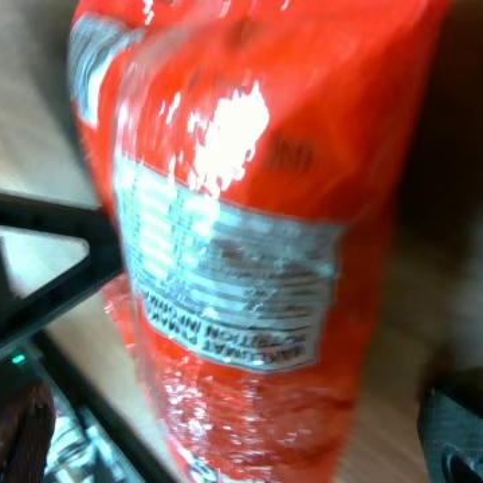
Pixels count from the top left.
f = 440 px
how far from the red bag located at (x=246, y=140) are the gripper tips right now
In inches, please. Digits only.
2.4
